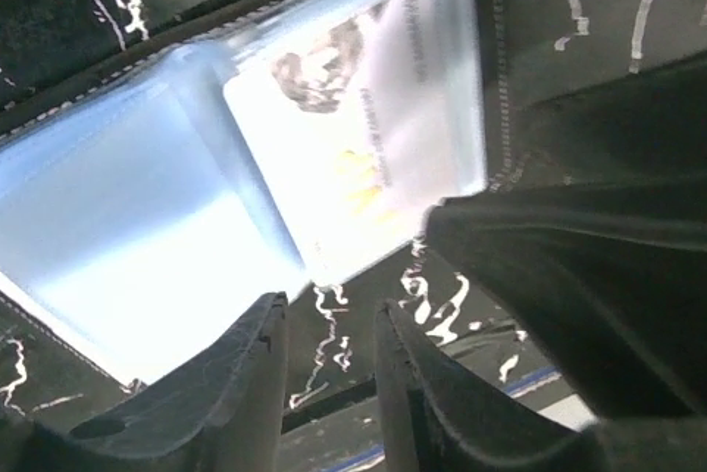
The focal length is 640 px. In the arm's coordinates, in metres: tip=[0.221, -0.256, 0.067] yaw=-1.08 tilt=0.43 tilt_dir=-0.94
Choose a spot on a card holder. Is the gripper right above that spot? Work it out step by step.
Card holder: pixel (212, 177)
Where the gripper would land: (265, 192)
Offset right in the picture ≈ -0.014 m
Offset up in the picture ≈ 0.011 m
Picture right, in the arm's axes = (cos(yaw), sin(yaw)) = (cos(-1.08), sin(-1.08)) = (0.471, -0.882)
Picture up, in the arm's axes = (-sin(yaw), cos(yaw)) = (0.882, 0.471)
Move = offset right · picture right + offset up · picture up = -0.014 · (0.471, -0.882) + 0.011 · (0.882, 0.471) = (0.003, 0.018) m
Goal = tip + move = (0.221, -0.256) + (0.003, 0.018) = (0.224, -0.238) m
Length of the move = √(0.003² + 0.018²) = 0.018 m
Lined up (within 0.02 m)? 0.018 < 0.02, so yes
